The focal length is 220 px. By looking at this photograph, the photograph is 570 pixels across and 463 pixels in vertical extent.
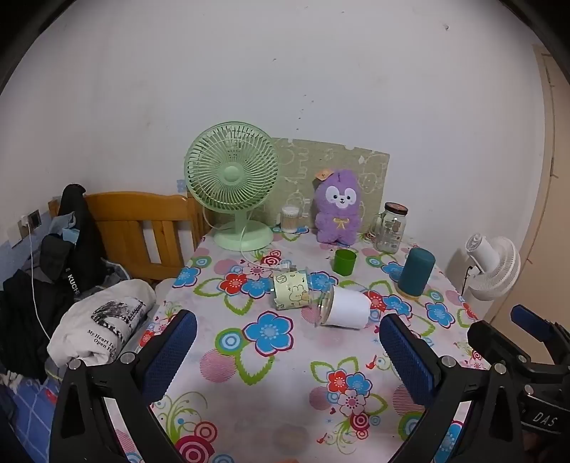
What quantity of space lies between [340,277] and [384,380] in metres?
0.27

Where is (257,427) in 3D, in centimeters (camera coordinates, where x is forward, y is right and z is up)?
(20.3, -3.7, -22.1)

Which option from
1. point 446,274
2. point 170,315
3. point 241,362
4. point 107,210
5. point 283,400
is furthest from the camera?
point 446,274

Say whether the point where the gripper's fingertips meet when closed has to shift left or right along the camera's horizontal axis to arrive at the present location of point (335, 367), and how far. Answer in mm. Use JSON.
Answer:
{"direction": "right", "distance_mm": 73}

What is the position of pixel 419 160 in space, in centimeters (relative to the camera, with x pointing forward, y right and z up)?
(60.5, 45.2, 30.0)

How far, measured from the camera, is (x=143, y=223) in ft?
2.28

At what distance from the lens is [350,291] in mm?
352

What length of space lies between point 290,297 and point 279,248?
23.9cm

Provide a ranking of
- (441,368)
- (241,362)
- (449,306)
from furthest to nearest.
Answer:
(449,306) → (241,362) → (441,368)

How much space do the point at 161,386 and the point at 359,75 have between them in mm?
761

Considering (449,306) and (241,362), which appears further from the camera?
(449,306)

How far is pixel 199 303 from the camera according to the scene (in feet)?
1.28

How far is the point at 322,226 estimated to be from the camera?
0.62 m

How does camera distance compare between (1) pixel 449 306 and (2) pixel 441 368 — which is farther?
(1) pixel 449 306

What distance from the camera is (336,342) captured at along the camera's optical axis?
333mm

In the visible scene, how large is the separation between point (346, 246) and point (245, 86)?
566 millimetres

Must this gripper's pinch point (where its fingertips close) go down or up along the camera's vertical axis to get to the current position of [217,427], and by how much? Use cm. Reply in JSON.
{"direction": "down", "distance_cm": 18.7}

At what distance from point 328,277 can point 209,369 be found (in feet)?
1.06

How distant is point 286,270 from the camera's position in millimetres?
483

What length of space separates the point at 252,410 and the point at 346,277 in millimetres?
354

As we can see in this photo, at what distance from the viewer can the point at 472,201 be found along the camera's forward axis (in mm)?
663

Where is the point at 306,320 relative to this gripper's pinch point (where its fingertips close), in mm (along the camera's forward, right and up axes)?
(246, 36, -93)

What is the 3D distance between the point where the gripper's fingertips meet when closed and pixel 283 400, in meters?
0.20

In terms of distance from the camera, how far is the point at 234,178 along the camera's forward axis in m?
0.43

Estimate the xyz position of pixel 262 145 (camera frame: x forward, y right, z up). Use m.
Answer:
(0.425, -0.052, 0.218)

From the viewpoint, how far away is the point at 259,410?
0.23m
